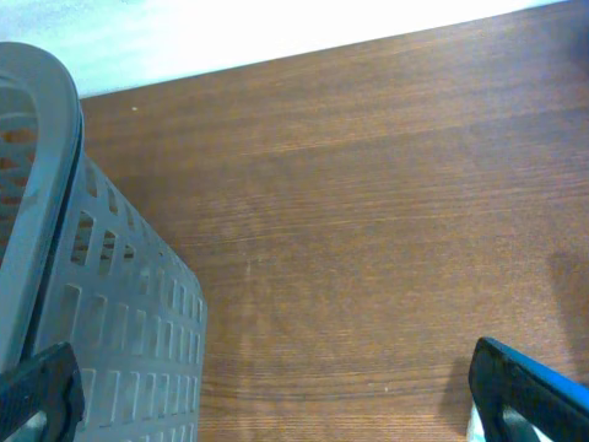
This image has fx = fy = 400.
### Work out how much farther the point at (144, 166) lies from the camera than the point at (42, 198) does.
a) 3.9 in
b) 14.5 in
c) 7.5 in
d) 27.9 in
b

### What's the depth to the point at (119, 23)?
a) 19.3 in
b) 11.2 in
a

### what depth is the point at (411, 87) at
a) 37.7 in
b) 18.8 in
b

